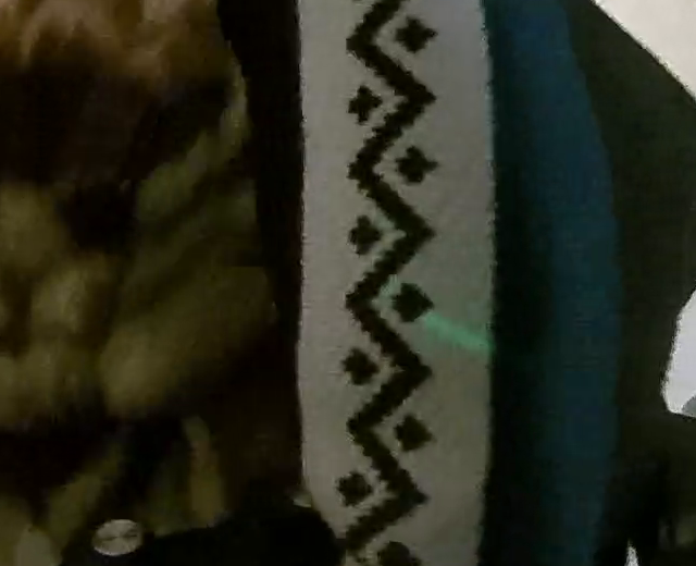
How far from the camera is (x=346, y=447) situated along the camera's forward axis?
0.245 feet

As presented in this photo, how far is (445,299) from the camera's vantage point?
6.9 cm

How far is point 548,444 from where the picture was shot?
0.224 feet

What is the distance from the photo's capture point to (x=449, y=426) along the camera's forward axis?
0.07 m

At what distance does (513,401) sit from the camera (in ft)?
0.22

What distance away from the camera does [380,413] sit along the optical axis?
7.2cm

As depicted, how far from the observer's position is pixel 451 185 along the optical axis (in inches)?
2.64
